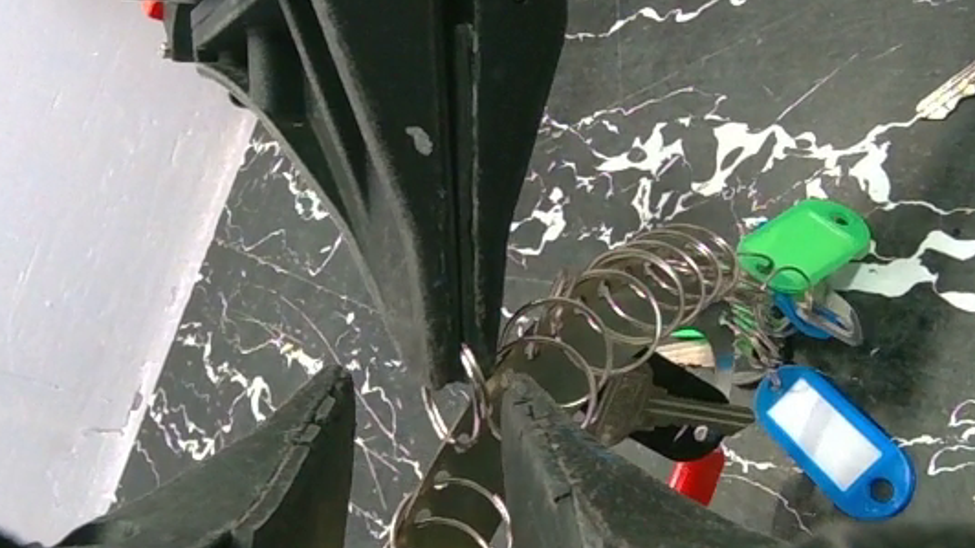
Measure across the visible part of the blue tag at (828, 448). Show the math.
Real size ≈ 2.1 cm
Endpoints: (805, 470), (866, 414)
Apparent size = sqrt((866 - 805)^2 + (470 - 414)^2) = 83 px
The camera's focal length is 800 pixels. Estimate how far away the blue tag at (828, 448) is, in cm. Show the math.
Distance from the camera = focal length * real size / apparent size = 800 * 2.1 / 83 = 20.2 cm
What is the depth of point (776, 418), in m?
0.221
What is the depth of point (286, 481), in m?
0.088
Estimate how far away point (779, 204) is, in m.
0.251
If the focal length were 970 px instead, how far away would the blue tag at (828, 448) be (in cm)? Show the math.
Distance from the camera = focal length * real size / apparent size = 970 * 2.1 / 83 = 24.5 cm
